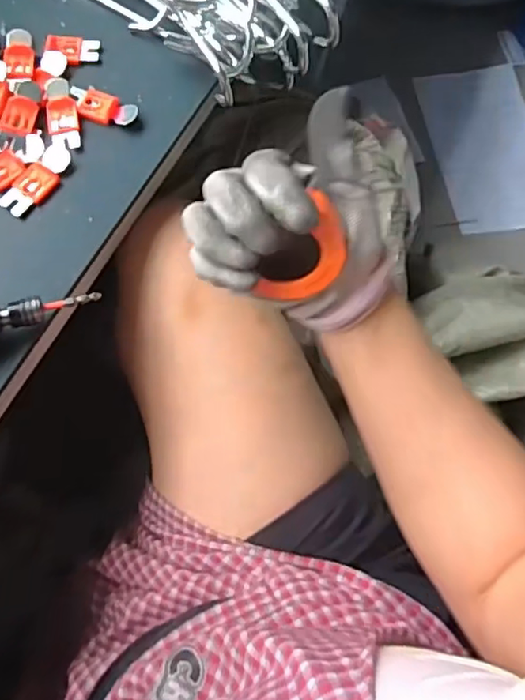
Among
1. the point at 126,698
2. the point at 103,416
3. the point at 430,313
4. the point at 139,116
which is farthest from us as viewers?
the point at 103,416

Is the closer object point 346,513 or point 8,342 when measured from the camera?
point 8,342

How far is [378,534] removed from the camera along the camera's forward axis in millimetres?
495

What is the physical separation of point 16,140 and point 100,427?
597 millimetres

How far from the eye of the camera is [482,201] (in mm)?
1119

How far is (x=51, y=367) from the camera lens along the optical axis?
2.996 ft

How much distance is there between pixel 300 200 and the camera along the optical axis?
11.07 inches

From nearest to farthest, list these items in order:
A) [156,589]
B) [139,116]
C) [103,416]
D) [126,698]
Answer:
[126,698], [139,116], [156,589], [103,416]

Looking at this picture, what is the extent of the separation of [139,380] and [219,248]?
0.23 m

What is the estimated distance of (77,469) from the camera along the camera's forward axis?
3.065 feet

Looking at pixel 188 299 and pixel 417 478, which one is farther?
pixel 188 299

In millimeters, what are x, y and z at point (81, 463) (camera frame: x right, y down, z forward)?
(-278, 164, 935)

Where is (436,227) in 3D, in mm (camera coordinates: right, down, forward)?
(320, -236, 1135)

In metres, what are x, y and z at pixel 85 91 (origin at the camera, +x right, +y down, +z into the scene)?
(-0.143, -0.210, 0.442)

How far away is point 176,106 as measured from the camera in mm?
459

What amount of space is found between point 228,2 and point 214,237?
26.3 cm

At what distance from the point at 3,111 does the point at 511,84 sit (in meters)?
1.10

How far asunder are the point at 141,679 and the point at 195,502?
0.459 ft

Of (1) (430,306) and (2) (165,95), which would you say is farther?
(1) (430,306)

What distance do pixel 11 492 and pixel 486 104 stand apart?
1.11 meters

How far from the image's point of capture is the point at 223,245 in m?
0.30

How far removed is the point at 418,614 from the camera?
45.8 cm

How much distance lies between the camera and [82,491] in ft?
3.06
